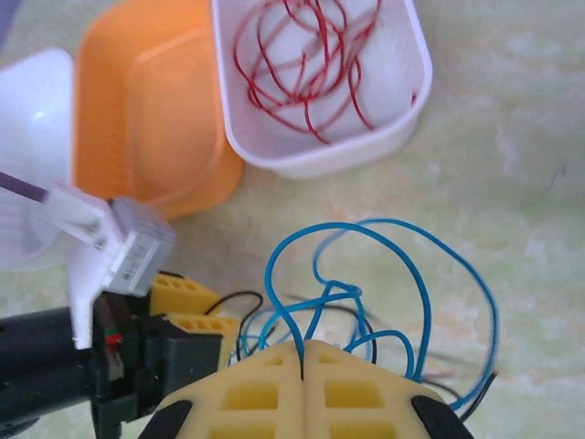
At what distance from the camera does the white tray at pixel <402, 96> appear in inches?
12.2 in.

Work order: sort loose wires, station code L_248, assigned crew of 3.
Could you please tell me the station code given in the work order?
The station code is L_248.

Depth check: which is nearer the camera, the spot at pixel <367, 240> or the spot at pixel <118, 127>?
The spot at pixel <367, 240>.

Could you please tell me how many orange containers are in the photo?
One orange container

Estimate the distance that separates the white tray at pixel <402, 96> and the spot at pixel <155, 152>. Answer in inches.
10.4 in.

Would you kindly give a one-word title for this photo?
Wires

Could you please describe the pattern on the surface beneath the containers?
The surface has a mottled, marble-like pattern in pale green and beige.

